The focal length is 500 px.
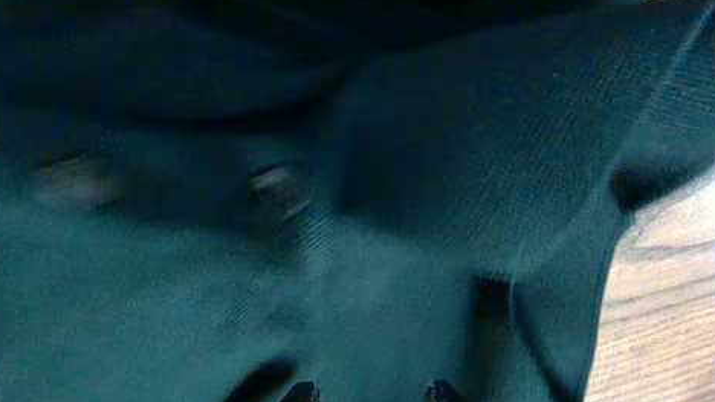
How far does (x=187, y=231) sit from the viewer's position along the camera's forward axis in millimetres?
179

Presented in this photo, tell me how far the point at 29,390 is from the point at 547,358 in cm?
22.3

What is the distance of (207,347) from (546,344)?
15.4 cm

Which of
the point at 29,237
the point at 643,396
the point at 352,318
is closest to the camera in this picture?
the point at 29,237

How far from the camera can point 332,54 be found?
16.7 cm

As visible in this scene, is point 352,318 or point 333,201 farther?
point 352,318

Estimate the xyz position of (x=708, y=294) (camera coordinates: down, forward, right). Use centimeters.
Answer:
(4.9, 24.9, 18.4)

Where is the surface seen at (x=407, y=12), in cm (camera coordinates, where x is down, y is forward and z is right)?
(-6.2, 16.8, 1.7)

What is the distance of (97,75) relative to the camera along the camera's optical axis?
0.157 metres

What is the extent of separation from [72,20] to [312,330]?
0.447ft

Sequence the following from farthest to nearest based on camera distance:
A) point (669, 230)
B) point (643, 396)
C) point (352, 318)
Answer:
point (643, 396), point (669, 230), point (352, 318)

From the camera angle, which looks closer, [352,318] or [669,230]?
[352,318]

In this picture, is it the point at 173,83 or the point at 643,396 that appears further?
the point at 643,396

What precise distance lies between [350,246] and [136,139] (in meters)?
0.082

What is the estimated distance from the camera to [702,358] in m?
0.269

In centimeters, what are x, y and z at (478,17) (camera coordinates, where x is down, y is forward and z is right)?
(-6.3, 17.2, 4.2)

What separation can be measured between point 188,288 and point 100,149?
0.058 m

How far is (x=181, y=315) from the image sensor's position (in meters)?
0.190

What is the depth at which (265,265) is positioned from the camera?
188mm

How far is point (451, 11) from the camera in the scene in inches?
6.72

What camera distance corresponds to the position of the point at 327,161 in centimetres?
17.4

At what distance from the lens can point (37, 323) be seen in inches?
7.04
